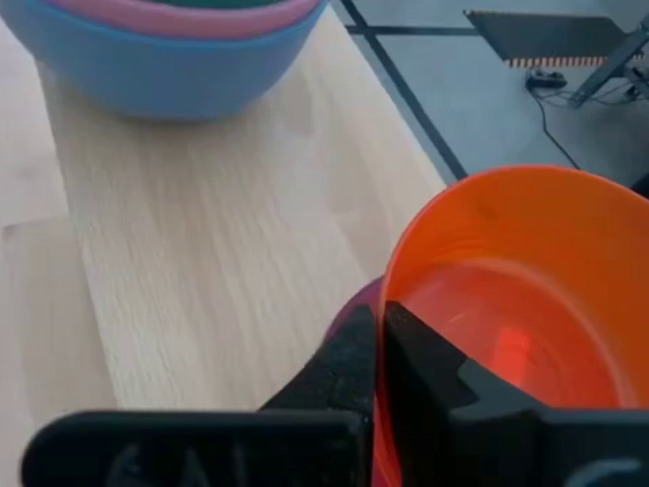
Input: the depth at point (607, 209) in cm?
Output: 13.9
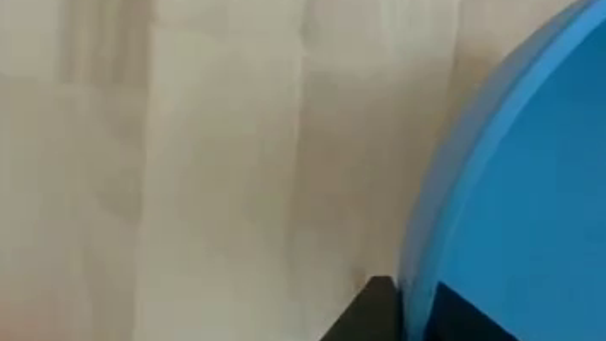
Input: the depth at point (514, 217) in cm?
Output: 11.9
